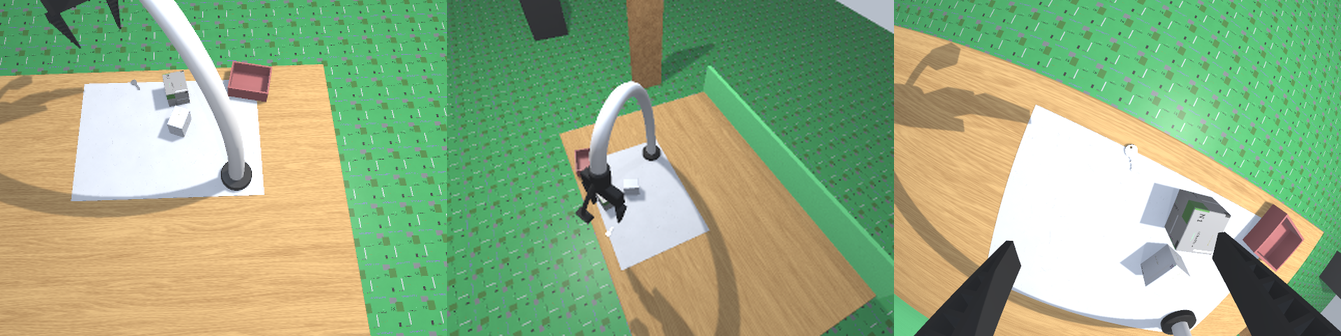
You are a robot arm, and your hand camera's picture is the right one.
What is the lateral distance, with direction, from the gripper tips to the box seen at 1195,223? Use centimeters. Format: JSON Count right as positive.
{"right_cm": 11.6}
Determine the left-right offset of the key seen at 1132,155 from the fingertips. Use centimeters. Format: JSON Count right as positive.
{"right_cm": 3.0}
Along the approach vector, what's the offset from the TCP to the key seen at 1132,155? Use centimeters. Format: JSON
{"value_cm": 23.1}
